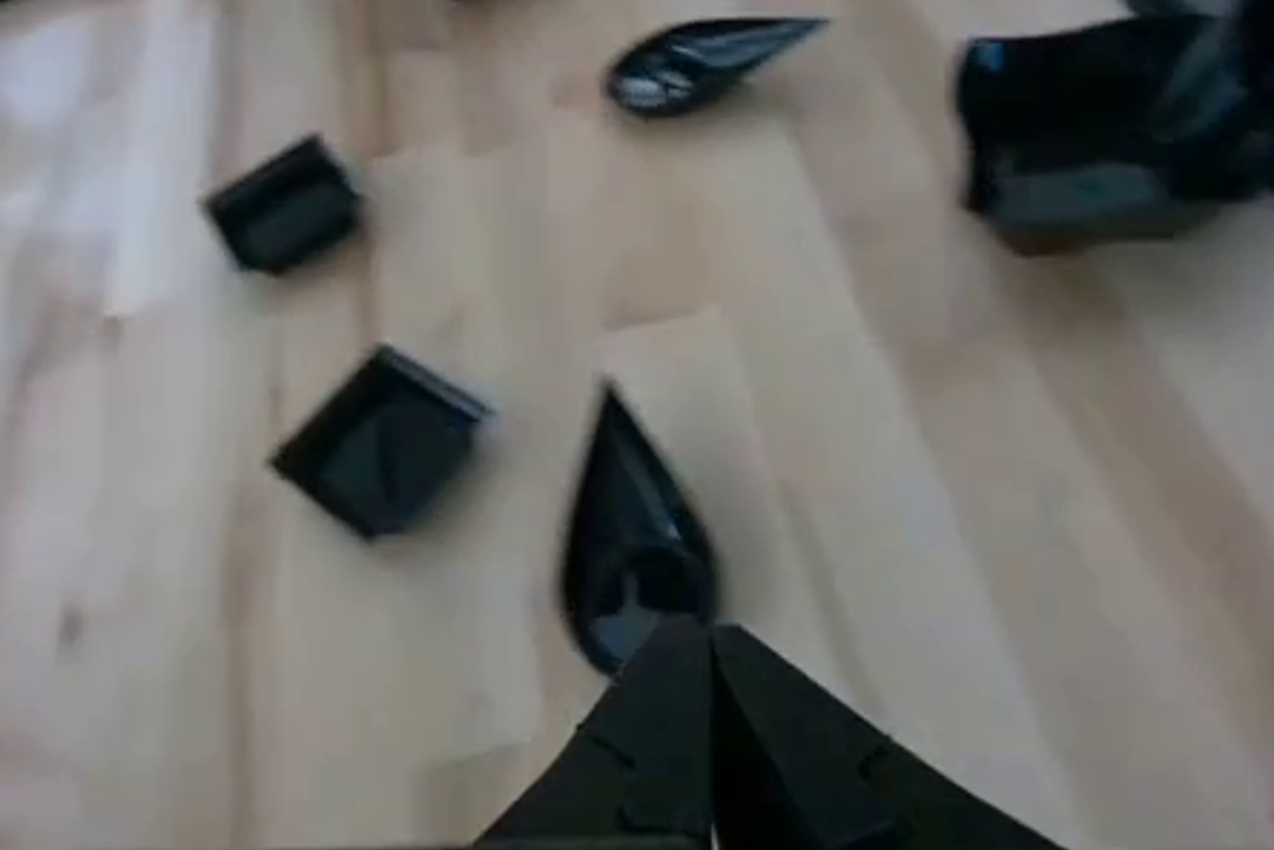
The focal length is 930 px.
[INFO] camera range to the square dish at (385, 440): 33.2cm
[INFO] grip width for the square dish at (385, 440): 6.1cm
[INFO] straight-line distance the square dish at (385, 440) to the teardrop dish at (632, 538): 10.5cm
